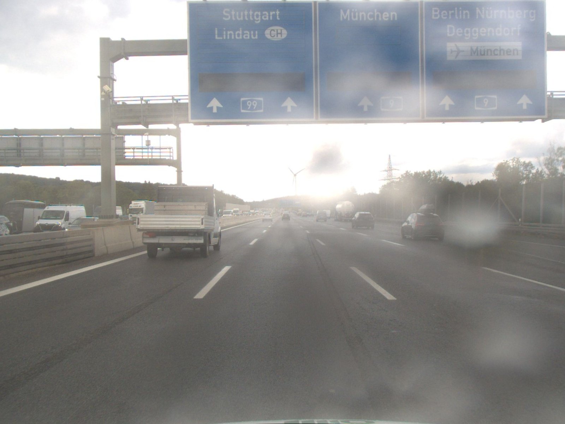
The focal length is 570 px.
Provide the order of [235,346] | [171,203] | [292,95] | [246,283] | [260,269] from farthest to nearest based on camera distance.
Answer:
[292,95]
[171,203]
[260,269]
[246,283]
[235,346]

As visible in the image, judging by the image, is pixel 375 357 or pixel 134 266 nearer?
pixel 375 357

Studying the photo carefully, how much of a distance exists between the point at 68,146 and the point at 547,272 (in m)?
43.0

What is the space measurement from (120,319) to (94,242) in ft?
36.8

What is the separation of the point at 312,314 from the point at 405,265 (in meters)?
8.80

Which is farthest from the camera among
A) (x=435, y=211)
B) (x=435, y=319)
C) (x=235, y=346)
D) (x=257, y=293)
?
(x=435, y=211)

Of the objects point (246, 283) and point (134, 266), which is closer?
point (246, 283)

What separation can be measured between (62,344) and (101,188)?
22872 mm

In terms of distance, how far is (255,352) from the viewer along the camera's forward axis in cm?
643

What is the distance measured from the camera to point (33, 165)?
156 feet

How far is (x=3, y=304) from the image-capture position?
32.5 ft

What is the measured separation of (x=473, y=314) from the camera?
8.74 m

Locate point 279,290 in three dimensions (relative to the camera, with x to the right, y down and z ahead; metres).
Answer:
(-0.06, 1.48, 11.25)

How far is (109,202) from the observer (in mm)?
28481

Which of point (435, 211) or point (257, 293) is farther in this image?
point (435, 211)

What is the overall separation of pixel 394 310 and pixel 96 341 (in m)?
4.48

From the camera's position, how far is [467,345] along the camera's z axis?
6641mm

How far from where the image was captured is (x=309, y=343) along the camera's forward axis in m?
6.77

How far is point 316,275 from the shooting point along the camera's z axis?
1395 centimetres

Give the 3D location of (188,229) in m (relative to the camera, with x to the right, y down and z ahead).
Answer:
(-2.63, 0.45, 16.04)

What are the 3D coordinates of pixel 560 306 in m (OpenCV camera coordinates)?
(4.66, 1.51, 9.42)

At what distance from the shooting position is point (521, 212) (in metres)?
44.4

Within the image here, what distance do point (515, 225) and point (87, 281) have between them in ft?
131
